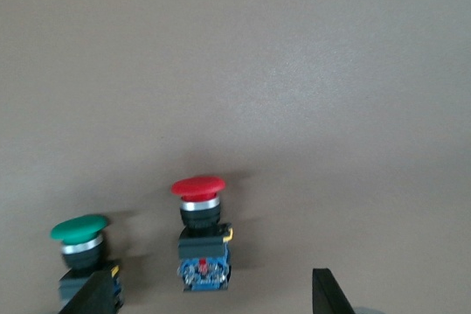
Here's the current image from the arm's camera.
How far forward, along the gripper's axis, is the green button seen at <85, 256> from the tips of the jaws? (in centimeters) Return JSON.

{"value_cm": 8.3}

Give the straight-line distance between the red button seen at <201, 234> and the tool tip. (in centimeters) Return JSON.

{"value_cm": 8.0}

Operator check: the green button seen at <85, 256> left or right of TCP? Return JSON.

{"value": "left"}

